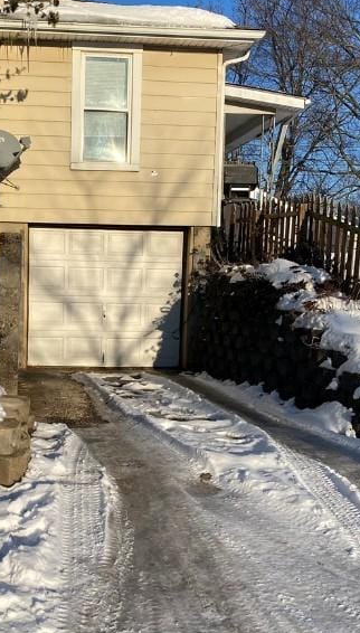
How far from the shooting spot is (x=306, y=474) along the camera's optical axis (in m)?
5.45

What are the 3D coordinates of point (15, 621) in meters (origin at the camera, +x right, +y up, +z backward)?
(-0.76, -1.40, -3.20)

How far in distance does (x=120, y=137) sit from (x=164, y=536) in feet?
24.2

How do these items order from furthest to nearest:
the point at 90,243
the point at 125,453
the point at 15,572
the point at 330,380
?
the point at 90,243 > the point at 330,380 > the point at 125,453 > the point at 15,572

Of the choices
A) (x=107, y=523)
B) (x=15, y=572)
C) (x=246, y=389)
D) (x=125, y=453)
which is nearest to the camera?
(x=15, y=572)

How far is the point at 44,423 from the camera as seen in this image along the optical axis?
6.86 meters

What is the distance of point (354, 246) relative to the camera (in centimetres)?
836

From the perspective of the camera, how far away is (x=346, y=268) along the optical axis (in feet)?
27.8

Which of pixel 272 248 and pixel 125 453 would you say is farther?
pixel 272 248

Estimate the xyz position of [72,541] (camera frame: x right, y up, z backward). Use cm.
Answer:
(-64, -134, -415)

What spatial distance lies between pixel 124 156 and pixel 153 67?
1.31 metres

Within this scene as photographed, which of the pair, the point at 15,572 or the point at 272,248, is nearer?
the point at 15,572

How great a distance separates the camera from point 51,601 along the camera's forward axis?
345 centimetres

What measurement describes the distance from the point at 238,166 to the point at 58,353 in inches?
256

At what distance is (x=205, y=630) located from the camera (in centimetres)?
333

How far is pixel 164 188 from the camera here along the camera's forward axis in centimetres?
1068

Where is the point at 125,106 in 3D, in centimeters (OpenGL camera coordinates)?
(-79, 302, -1042)

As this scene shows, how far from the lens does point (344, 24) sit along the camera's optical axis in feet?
82.5

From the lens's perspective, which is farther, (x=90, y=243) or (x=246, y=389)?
(x=90, y=243)

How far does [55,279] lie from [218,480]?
615 centimetres

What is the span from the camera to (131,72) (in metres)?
10.4

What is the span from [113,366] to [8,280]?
371 cm

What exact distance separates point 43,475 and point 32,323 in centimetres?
593
